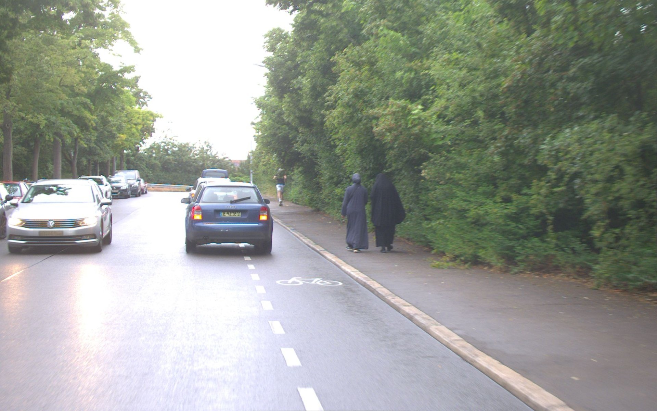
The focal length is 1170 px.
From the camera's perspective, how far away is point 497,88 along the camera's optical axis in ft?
64.9

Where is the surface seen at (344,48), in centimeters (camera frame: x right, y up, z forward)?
(46, 394, 3048)

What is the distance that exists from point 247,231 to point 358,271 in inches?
160

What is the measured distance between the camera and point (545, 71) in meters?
18.9

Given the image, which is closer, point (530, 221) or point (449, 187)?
point (530, 221)

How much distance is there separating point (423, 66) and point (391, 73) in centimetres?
262

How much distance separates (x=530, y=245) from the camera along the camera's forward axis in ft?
61.2

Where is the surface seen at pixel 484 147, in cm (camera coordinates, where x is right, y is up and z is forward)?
(276, 93, 2051)

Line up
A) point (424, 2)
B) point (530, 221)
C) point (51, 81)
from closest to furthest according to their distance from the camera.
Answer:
point (530, 221)
point (424, 2)
point (51, 81)

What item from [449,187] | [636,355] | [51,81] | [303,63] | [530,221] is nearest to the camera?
[636,355]

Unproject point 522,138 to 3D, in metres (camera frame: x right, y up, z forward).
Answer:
(3.21, 1.01, 19.22)

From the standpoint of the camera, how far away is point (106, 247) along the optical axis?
23921mm

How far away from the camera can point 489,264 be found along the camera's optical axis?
1967 centimetres

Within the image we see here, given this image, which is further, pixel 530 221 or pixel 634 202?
pixel 530 221

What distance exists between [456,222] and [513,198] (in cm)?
177

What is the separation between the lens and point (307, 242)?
26.9 meters

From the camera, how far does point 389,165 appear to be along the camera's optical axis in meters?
28.7

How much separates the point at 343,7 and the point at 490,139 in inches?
446

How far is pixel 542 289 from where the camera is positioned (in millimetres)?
15748

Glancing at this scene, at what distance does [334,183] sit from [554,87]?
19514mm

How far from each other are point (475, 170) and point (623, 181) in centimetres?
415

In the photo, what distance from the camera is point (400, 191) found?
23117mm
